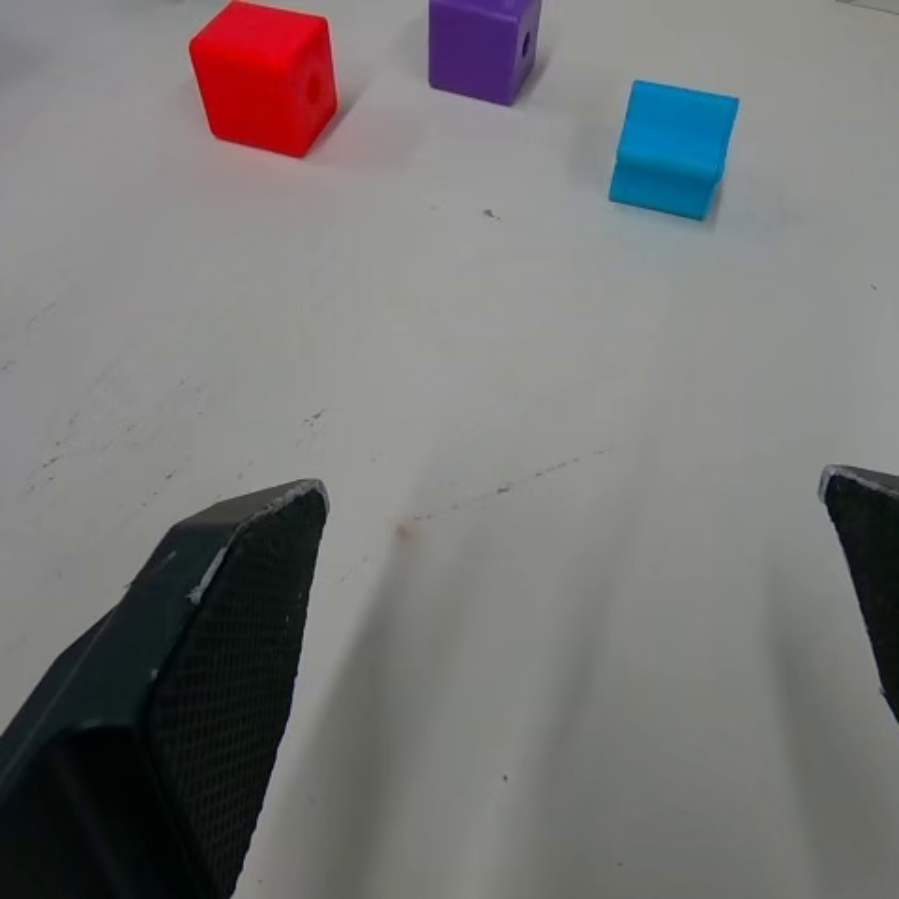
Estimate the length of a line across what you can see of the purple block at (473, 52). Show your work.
Actual size ≈ 3.4 cm
Endpoints: (429, 52), (534, 52)
Apparent size = 534 - 429 = 105 px
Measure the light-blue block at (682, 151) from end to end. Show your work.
Actual size ≈ 2.8 cm
Endpoints: (622, 138), (724, 160)
Apparent size = √((724 - 622)² + (160 - 138)²) = 104 px
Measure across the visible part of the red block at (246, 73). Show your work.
Actual size ≈ 4.1 cm
Endpoints: (193, 63), (337, 92)
Apparent size = √((337 - 193)² + (92 - 63)²) = 147 px
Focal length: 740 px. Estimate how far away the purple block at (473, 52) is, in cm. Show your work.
Distance = focal length · actual size / apparent size = 740 · 3.4 / 105 = 24.0 cm
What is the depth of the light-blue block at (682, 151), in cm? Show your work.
Distance = focal length · actual size / apparent size = 740 · 2.8 / 104 = 19.9 cm
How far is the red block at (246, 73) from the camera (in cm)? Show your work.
Distance = focal length · actual size / apparent size = 740 · 4.1 / 147 = 20.6 cm
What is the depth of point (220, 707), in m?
0.067
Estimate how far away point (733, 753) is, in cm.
12.3
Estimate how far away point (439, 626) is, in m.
0.135
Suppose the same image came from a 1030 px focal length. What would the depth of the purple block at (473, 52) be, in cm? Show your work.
Distance = focal length · actual size / apparent size = 1030 · 3.4 / 105 = 33.4 cm
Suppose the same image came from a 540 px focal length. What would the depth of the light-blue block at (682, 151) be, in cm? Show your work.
Distance = focal length · actual size / apparent size = 540 · 2.8 / 104 = 14.5 cm
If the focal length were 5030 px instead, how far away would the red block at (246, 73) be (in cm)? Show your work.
Distance = focal length · actual size / apparent size = 5030 · 4.1 / 147 = 140.3 cm
